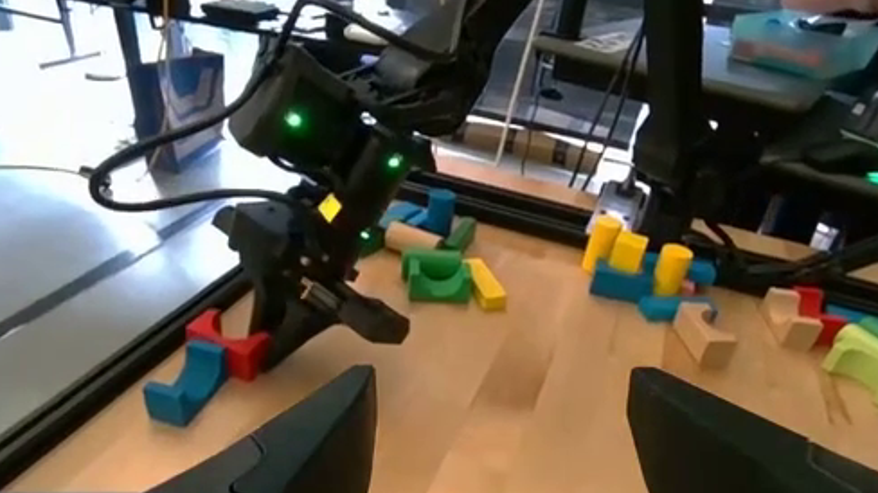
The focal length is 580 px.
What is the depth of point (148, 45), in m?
2.57
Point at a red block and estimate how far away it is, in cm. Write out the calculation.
Location: (247, 349)
Edges: (187, 324), (264, 361)
Size in the image = √((264 - 187)² + (361 - 324)²) = 85 px
Physical size ≈ 6.6 cm
Distance from the camera = focal length · physical size / size in the image = 580 · 6.6 / 85 = 45.0 cm
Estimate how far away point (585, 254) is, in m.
0.64
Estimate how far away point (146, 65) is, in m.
2.56
